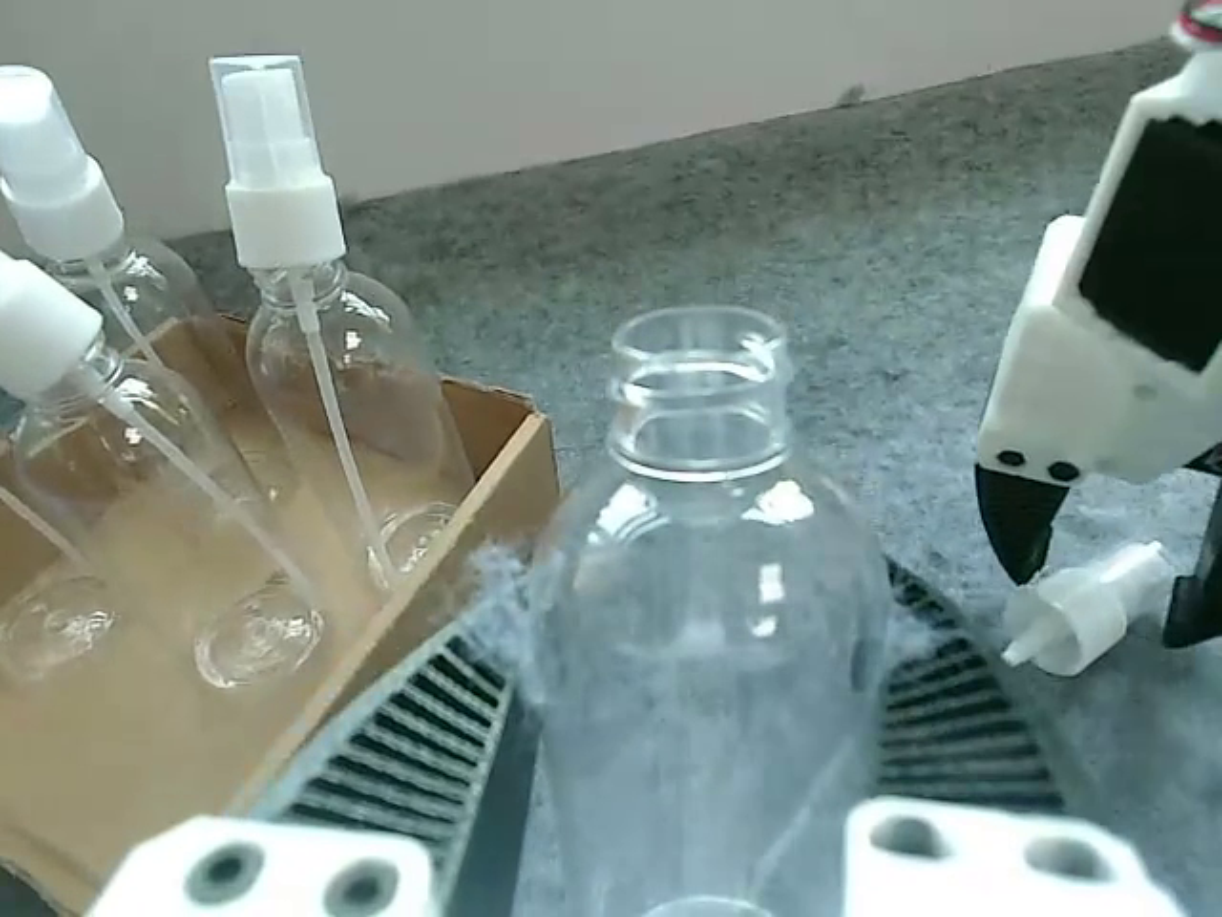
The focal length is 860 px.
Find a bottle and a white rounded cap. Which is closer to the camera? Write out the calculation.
Bottle: at (340, 371), depth ≈ 20.3 cm
White rounded cap: at (48, 329), depth ≈ 16.2 cm
Comparison: 16.2 < 20.3
Closer: white rounded cap
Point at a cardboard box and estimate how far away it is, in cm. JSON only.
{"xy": [125, 746], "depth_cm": 22.5}
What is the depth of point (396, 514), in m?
0.24
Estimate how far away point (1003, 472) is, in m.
0.20
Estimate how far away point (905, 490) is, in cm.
26.3
